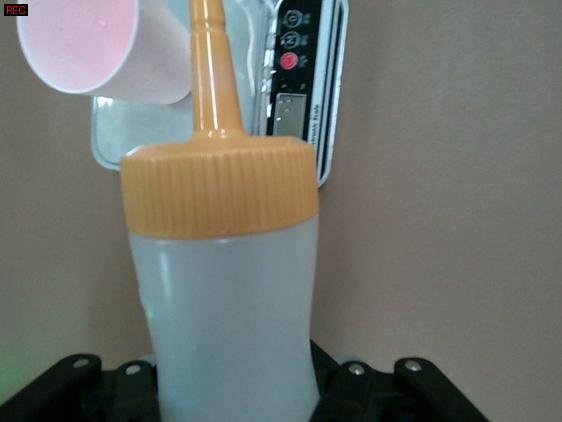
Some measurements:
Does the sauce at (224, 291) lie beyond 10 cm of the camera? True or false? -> False
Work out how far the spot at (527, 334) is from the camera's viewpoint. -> 25.1 cm
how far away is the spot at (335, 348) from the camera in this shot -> 29.2 cm
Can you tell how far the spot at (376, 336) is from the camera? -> 28.1 cm
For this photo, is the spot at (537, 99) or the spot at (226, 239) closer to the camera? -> The spot at (226, 239)
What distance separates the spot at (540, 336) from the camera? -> 24.9 cm
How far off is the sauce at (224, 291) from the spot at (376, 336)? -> 24.2 cm
